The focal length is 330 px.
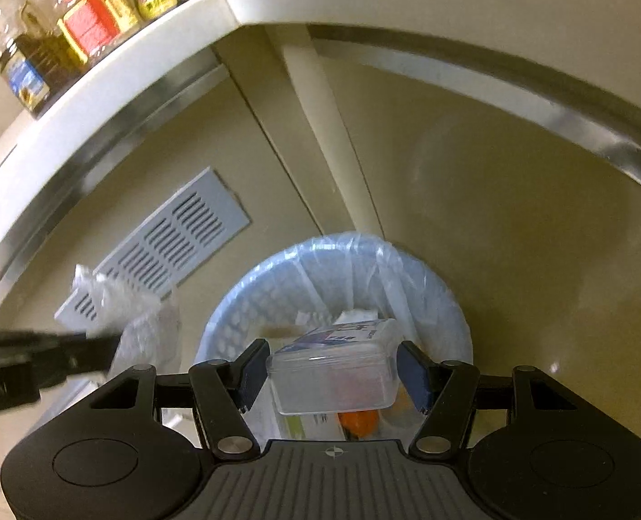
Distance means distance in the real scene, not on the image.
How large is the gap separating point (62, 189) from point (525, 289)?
1.152ft

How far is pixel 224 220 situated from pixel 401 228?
0.176 metres

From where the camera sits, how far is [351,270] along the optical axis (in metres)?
0.336

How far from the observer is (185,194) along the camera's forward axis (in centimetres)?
29.3

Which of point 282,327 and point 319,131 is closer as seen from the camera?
point 319,131

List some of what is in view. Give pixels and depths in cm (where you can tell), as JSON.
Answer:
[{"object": "bin", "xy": [443, 315], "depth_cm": 25.3}, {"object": "clear plastic box", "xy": [335, 372]}]

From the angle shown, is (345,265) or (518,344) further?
(345,265)

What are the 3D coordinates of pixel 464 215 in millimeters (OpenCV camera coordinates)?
(90, -28, 197)

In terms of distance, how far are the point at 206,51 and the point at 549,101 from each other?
24.5cm

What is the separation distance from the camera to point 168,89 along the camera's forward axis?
0.744 ft

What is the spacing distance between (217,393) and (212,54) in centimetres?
25.9

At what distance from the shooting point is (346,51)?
17.8 centimetres

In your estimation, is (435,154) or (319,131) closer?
(435,154)

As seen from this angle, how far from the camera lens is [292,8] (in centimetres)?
14.2

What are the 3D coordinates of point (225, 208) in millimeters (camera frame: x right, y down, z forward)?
(-95, -52, 326)

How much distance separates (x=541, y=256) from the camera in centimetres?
14.9

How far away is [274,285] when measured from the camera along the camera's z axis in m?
0.348

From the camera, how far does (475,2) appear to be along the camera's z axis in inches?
2.63
